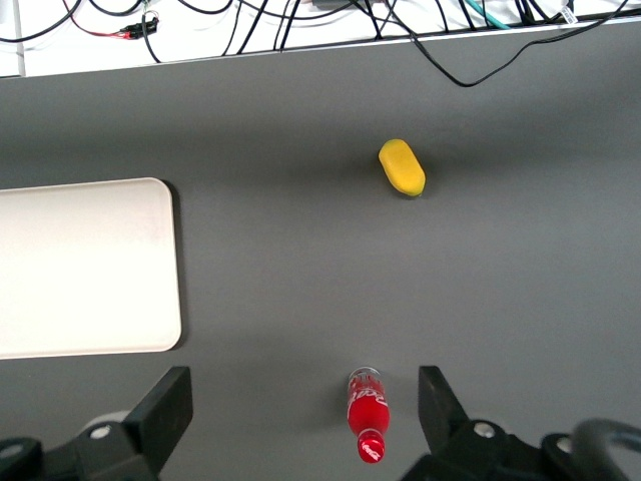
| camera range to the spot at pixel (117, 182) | 60 centimetres. |
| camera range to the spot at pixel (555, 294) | 56 centimetres. |
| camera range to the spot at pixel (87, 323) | 60 centimetres. |
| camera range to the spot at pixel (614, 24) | 55 centimetres. |
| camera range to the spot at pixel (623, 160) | 55 centimetres. |
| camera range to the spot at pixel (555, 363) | 56 centimetres. |
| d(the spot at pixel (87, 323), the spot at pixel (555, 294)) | 72 centimetres. |
